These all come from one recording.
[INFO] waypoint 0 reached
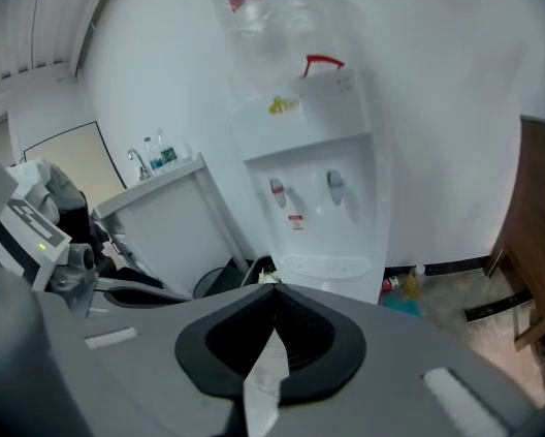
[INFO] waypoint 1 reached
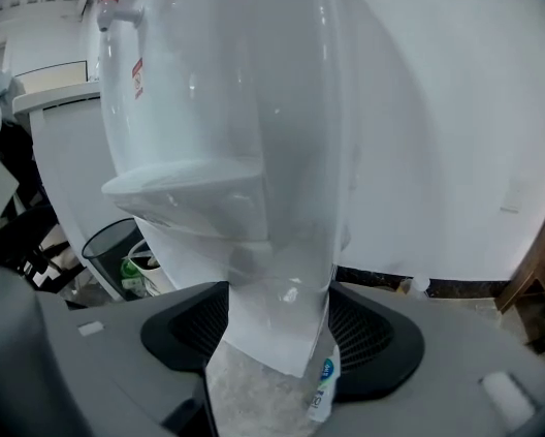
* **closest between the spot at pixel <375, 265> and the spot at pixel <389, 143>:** the spot at pixel <389, 143>
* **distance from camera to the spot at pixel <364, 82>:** 0.185 metres
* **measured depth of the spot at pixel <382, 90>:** 0.181 metres
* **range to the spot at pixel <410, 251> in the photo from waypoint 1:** 0.310 metres
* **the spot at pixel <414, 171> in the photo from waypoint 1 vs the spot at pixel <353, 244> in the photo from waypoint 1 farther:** the spot at pixel <353, 244> in the photo from waypoint 1
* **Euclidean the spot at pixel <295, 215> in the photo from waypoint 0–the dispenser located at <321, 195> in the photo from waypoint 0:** 0.081 metres
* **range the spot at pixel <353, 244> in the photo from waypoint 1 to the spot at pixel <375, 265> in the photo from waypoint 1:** 0.098 metres
